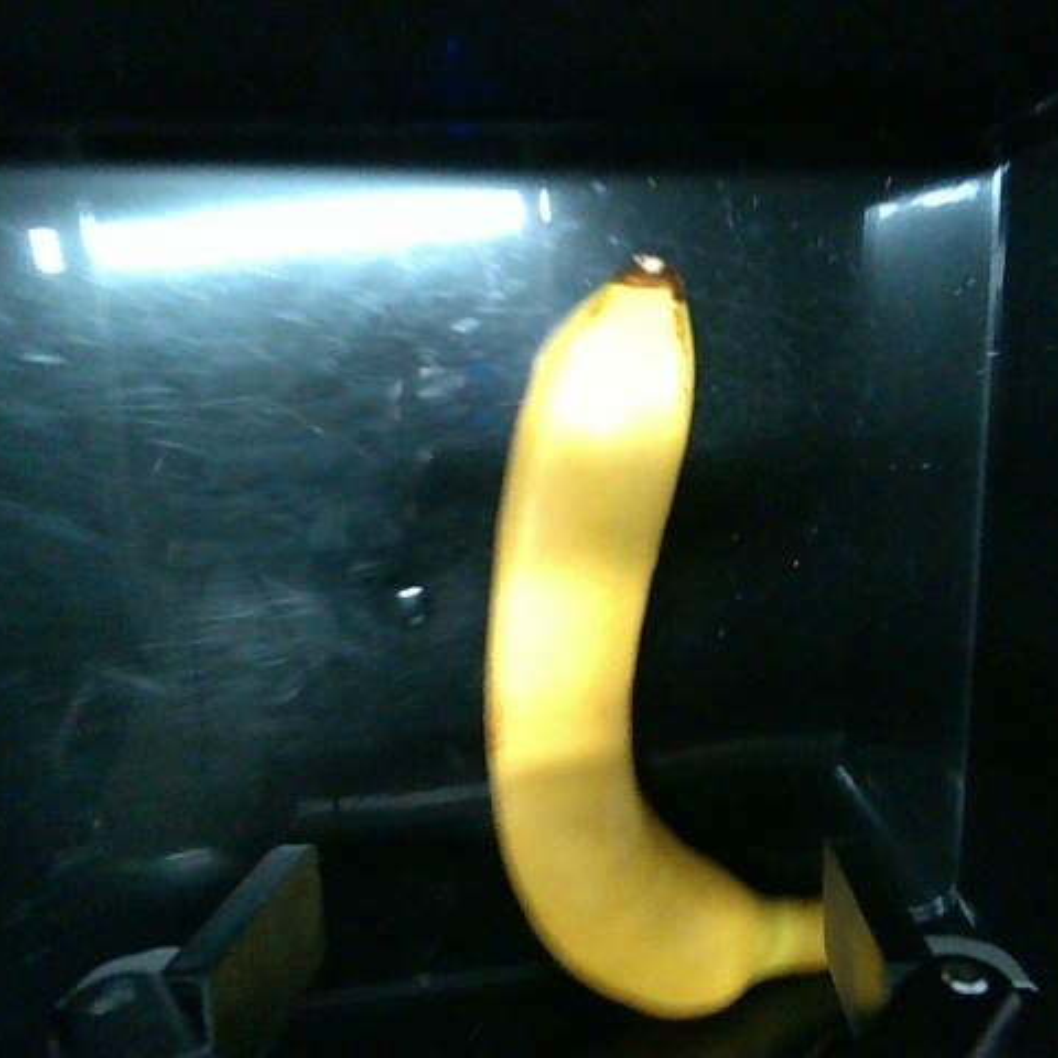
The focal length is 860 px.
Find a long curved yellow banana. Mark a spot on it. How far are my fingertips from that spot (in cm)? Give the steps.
Where the fingertips would meet: pixel (577, 861), depth ≈ 16.4 cm
Long curved yellow banana: pixel (580, 660), depth ≈ 18.4 cm
Ahead = object depth - fingertip depth = 18.4 - 16.4 = 2.0 cm
Right of the fingertips ≈ 0.0 cm
Down from the fingertips ≈ -3.6 cm
Straight-line distance = √(ahead² + right² + down²) = √(2.0² + 0.0² + (-3.6)²) = 4.1 cm
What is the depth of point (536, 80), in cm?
17.1
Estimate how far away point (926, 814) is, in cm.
24.8
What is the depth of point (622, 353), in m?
0.175
